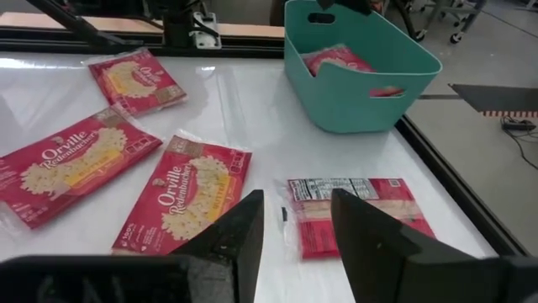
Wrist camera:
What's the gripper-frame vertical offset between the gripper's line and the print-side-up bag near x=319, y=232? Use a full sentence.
To line the gripper up with the print-side-up bag near x=319, y=232 in its own frame, it must move 126 mm down.
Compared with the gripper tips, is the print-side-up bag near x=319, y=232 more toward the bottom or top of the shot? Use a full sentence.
The print-side-up bag near x=319, y=232 is nearer the bottom of the shot than the gripper tips.
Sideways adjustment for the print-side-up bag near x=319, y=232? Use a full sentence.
For the fingers to line up with the print-side-up bag near x=319, y=232, the hand should shift 42 mm right.
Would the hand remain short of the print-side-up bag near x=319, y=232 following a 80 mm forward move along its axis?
Yes.
